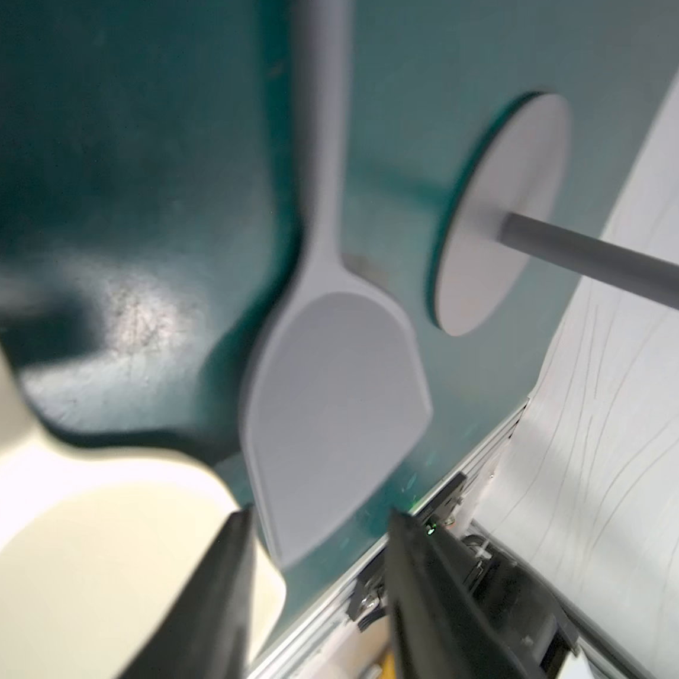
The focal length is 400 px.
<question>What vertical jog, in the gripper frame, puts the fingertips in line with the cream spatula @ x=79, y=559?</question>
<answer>down by 0.028m</answer>
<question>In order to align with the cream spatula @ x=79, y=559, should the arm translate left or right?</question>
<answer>left</answer>
